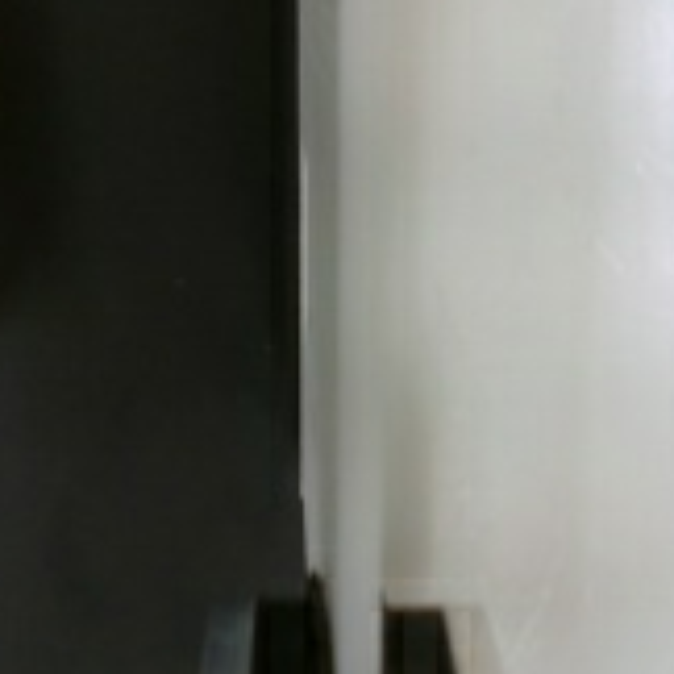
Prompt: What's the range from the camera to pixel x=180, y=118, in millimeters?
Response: 181 mm.

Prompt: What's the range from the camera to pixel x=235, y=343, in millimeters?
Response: 192 mm.

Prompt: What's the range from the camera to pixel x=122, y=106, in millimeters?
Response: 179 mm.

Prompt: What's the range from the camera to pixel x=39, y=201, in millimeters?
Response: 182 mm.

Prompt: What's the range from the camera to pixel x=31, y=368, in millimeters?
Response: 190 mm.

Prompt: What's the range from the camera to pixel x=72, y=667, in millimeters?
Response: 206 mm.

